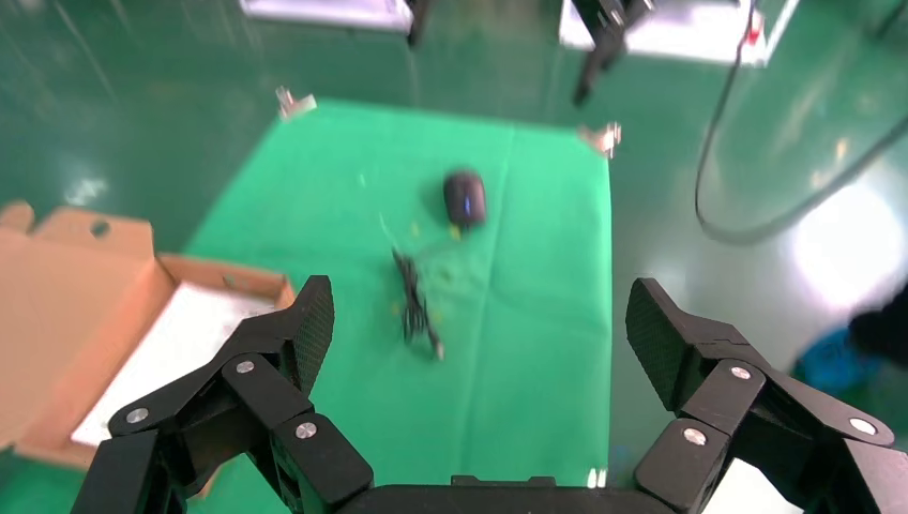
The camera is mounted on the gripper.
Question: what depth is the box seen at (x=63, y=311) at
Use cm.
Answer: ~53 centimeters

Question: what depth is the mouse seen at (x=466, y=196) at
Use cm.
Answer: ~62 centimeters

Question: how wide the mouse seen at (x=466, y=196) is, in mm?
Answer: ~53 millimeters

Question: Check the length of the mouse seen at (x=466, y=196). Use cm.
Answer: ~8 centimeters

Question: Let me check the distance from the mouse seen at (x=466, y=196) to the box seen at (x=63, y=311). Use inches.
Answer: ~19 inches

